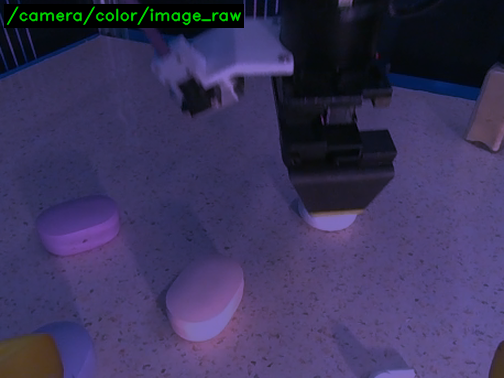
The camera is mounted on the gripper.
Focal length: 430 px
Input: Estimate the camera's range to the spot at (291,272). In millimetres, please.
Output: Approximately 314 mm
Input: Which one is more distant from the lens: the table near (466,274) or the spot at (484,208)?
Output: The spot at (484,208)
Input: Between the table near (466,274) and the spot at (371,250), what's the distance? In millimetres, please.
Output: Approximately 72 mm
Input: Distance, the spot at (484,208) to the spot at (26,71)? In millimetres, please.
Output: Approximately 603 mm
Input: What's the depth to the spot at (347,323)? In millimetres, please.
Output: Approximately 278 mm
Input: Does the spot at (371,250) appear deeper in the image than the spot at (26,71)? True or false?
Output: False
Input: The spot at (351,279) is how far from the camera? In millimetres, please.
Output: Approximately 308 mm
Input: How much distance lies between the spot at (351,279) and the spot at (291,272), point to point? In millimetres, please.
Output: Approximately 44 mm
